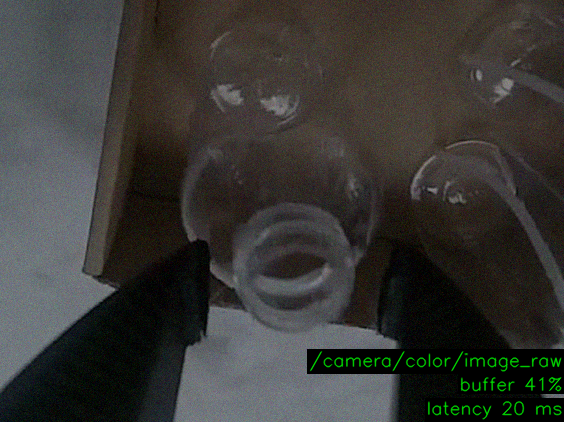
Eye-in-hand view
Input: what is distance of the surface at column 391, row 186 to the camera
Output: 23.1 cm.
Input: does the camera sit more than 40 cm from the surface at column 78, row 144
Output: Nope.
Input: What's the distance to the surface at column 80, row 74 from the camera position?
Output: 19.7 cm.
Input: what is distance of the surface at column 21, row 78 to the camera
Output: 19.5 cm.
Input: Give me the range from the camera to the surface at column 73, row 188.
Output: 21.4 cm.
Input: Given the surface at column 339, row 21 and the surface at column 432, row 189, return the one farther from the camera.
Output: The surface at column 432, row 189.
